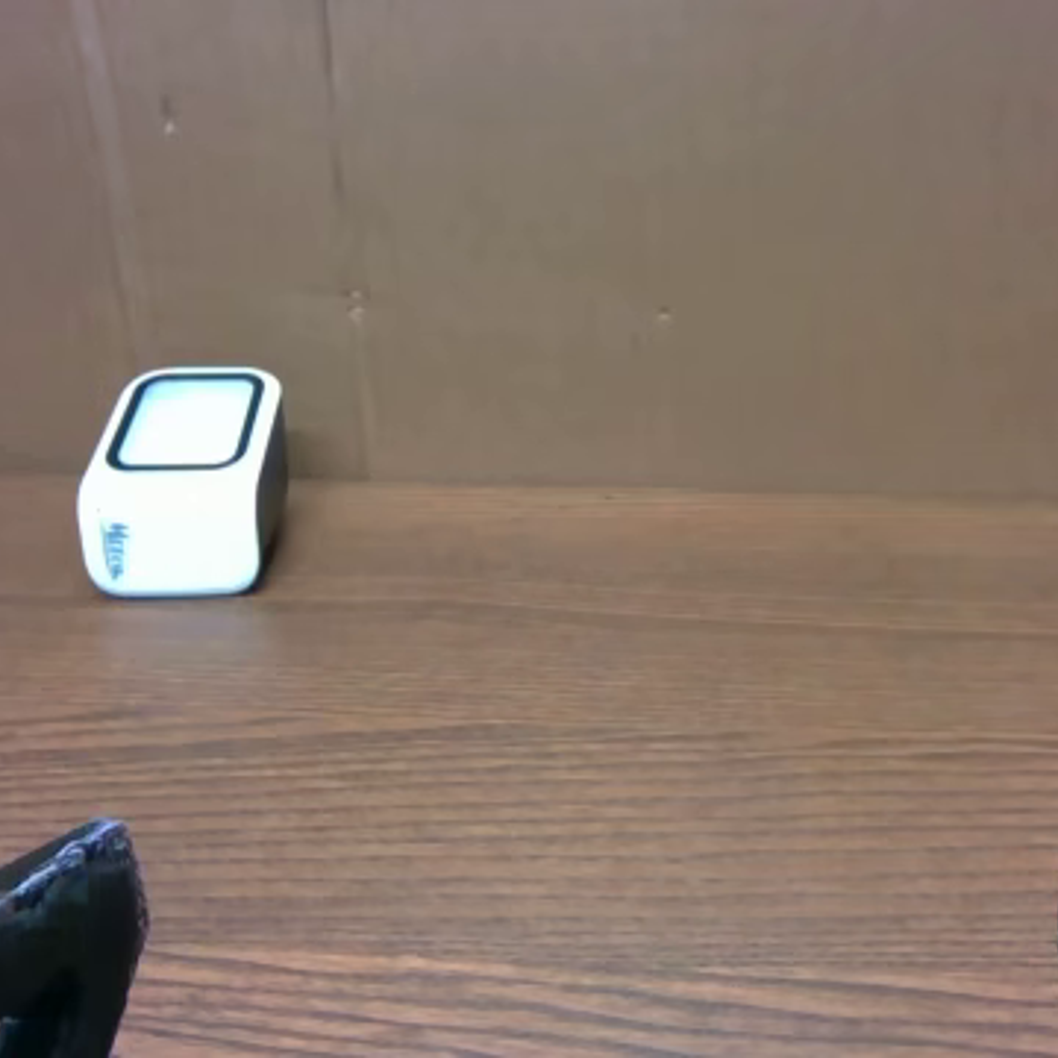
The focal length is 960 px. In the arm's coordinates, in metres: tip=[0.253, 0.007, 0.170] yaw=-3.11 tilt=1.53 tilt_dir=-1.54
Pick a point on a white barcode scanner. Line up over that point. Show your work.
White barcode scanner: pixel (183, 480)
Where the gripper would land: below the image
Error right in the image ≈ -0.212 m
Error up in the image ≈ 0.375 m
Image right, in the arm's axes = (cos(yaw), sin(yaw)) = (cos(-3.11), sin(-3.11)) = (-1.000, -0.032)
Image up, in the arm's axes = (-sin(yaw), cos(yaw)) = (0.032, -1.000)
Move = error right · image right + error up · image up = -0.212 · (-1.000, -0.032) + 0.375 · (0.032, -1.000) = (0.224, -0.368) m
New position = tip + move = (0.253, 0.007) + (0.224, -0.368) = (0.477, -0.361) m
Distance to move = √(0.224² + (-0.368)²) = 0.431 m
Already lined up (within 0.02 m)? 0.431 ≥ 0.02, so no
